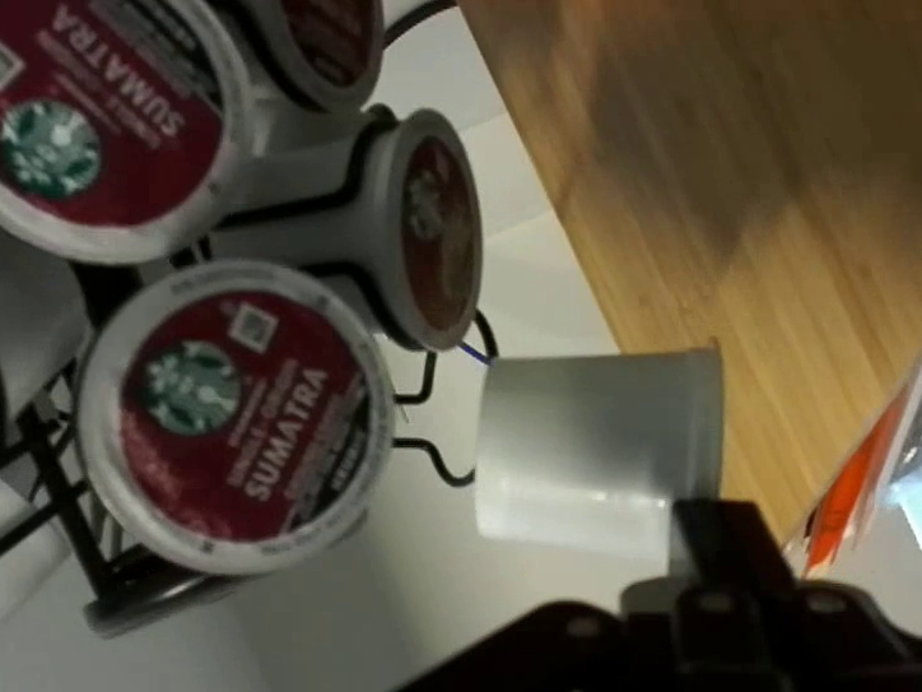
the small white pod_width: 5 cm
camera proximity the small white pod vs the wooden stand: The small white pod
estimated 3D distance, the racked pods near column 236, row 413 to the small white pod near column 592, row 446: 6 cm
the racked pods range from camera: 15 cm
